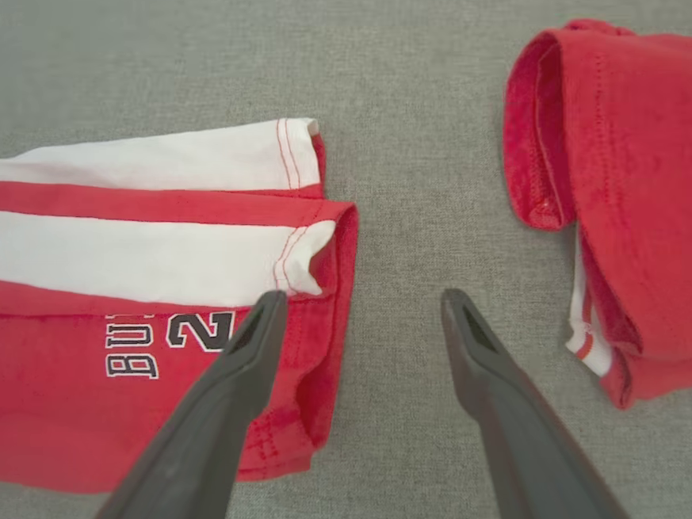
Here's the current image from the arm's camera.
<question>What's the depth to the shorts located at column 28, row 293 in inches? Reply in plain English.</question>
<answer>Somewhere near 6.8in.</answer>
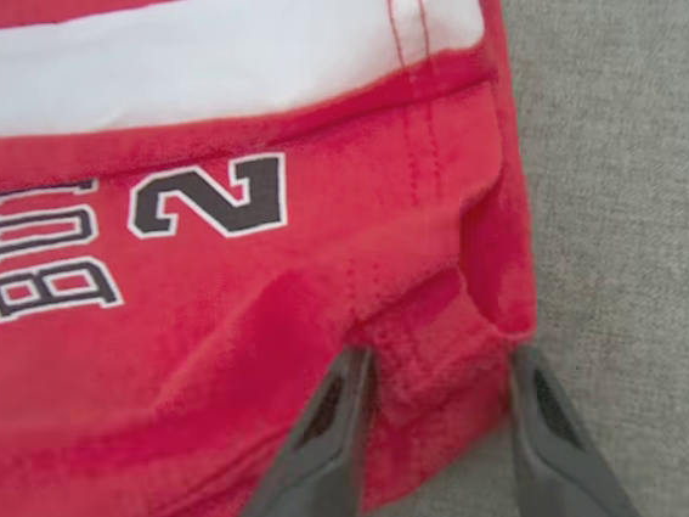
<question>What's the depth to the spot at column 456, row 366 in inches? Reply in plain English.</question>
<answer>Somewhere near 3.6in.</answer>
